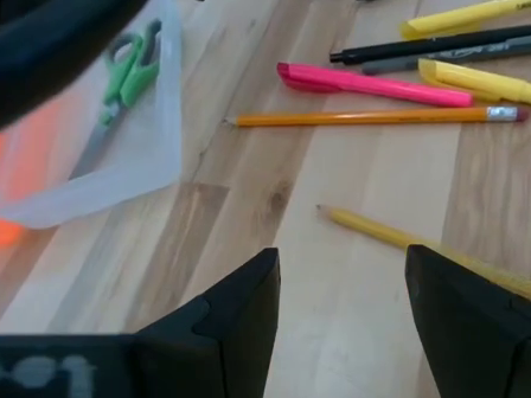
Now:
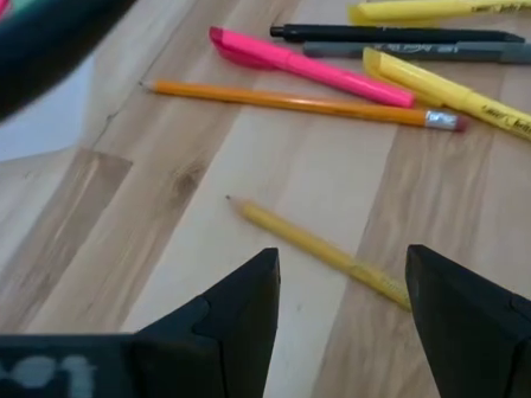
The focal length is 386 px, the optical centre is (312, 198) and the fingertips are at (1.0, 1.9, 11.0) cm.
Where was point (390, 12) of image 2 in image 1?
[438, 23]
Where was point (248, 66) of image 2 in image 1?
[315, 92]
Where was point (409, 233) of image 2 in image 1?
[487, 220]
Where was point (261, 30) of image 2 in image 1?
[321, 59]
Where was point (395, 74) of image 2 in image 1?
[450, 78]
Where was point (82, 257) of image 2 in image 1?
[199, 275]
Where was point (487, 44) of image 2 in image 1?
out of view
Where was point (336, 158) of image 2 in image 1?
[407, 161]
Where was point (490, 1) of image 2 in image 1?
out of view
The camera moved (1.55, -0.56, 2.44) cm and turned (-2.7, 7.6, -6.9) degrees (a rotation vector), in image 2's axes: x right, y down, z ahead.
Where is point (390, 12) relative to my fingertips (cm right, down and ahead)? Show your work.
In image 1: (438, 23)
Lens distortion: small, but the parallax is too slight for a reliable depth
Depth by eye ≈ 22.4 cm
Right of the camera = (x − centre x) × depth ÷ focal length = (390 − 312) × 22.4 ÷ 386 = 4.5 cm
Down from the camera = (y − centre y) × depth ÷ focal length = (12 − 198) × 22.4 ÷ 386 = -10.8 cm
Offset = (right, down, depth) − fingertips = (4.5, -10.8, 22.4) − (1.0, 1.9, 11.0) = (3.5, -12.7, 11.4) cm
Between the fingers? no
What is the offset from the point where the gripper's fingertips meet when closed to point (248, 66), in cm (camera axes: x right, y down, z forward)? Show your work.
In image 1: (315, 92)
Lens distortion: small
Without the rotation = (315, 92) rotated by (2.7, -7.6, 6.9) degrees = (277, 70)
Disparity in x = 277 − 248 = 29 px
Pixels from centre = 277 − 312 = -35 px
Depth = (focal length × move right − pixels from centre × move ahead) ÷ disparity = (386 × 1.55 − (-35) × 2.44) ÷ 29 = (598.3 − (-85.4)) ÷ 29 = 683.7 ÷ 29 = 23.6 cm
Right of the camera = (x − centre x) × depth ÷ focal length = (248 − 312) × 23.6 ÷ 386 = -3.9 cm
Down from the camera = (y − centre y) × depth ÷ focal length = (66 − 198) × 23.6 ÷ 386 = -8.1 cm
Offset = (right, down, depth) − fingertips = (-3.9, -8.1, 23.6) − (1.0, 1.9, 11.0) = (-4.9, -10.0, 12.6) cm
Between the fingers? no
